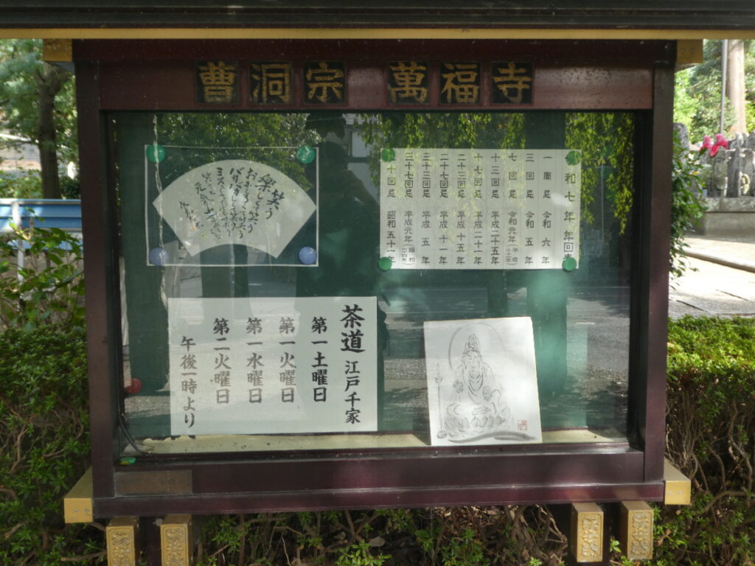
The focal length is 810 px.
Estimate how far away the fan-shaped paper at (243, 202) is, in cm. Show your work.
Endpoints: (152, 204), (316, 206)
Physical span ≈ 34.3 cm
Span in the image = √((316 − 152)² + (206 − 204)²) = 164 px
Depth = focal length × physical span / span in the image = 810 × 34.3 / 164 = 169.4 cm
